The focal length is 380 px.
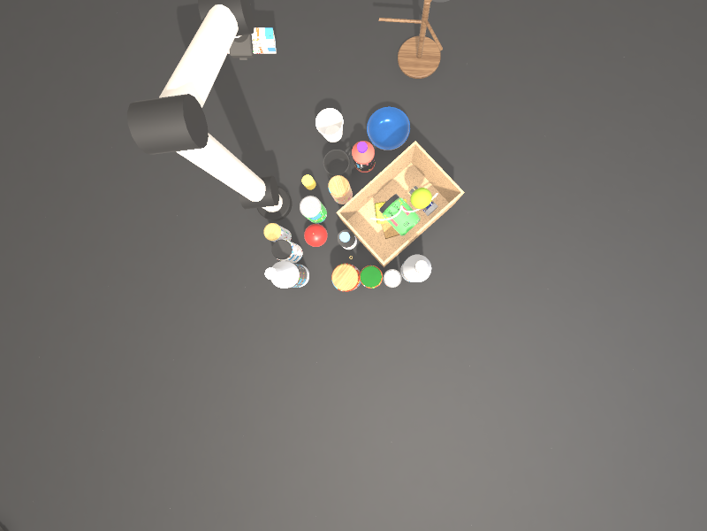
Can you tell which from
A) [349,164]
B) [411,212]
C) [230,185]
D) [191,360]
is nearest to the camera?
[230,185]

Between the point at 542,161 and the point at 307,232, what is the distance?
77.3 cm

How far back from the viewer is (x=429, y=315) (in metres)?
1.206

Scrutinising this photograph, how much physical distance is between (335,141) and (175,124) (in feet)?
2.301

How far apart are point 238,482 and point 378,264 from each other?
0.845 metres

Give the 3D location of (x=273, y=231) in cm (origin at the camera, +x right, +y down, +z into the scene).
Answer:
(-23.7, -10.1, 112.3)

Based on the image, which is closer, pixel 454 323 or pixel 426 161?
pixel 426 161

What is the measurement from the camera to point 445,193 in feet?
3.831

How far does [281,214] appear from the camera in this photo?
1.225 meters

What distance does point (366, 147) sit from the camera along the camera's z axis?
3.605ft

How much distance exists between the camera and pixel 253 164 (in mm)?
1277

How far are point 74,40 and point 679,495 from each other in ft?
8.102

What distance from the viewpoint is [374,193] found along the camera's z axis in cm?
120.0

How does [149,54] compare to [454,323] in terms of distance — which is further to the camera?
[149,54]

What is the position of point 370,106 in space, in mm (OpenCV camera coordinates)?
(57, -525, 1253)

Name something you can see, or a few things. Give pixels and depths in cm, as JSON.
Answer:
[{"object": "cup", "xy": [330, 124], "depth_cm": 124.9}, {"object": "jar", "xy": [286, 250], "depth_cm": 110.4}, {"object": "bottle", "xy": [287, 274], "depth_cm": 102.5}, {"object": "can", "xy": [392, 278], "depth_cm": 108.8}]

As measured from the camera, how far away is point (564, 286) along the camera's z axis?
1.176 m

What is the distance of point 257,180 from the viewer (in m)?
0.990
